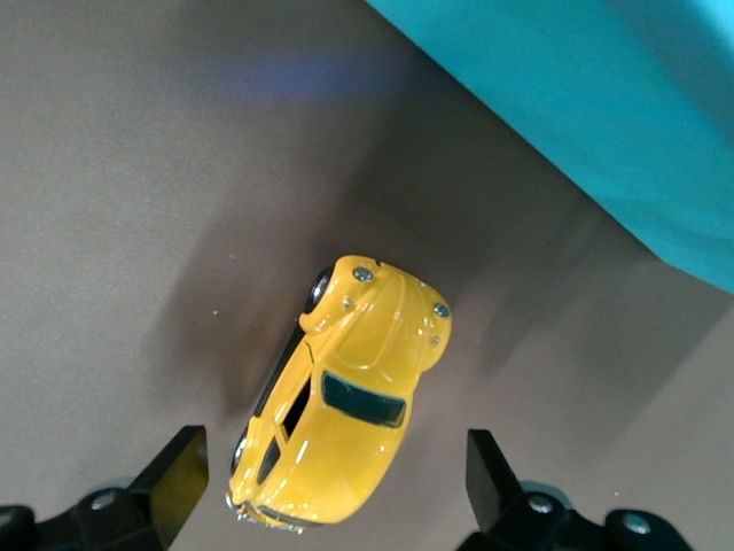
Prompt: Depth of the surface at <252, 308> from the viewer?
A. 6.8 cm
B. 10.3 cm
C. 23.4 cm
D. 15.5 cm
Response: D

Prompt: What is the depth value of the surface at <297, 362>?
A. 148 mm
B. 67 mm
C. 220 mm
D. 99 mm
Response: A

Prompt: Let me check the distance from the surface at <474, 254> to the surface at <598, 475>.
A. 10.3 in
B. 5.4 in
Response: B

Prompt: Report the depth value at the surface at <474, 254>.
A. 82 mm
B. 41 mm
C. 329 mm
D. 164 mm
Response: D

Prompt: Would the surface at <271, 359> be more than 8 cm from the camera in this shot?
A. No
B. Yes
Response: B

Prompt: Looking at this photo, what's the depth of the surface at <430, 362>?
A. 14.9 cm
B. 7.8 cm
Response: A

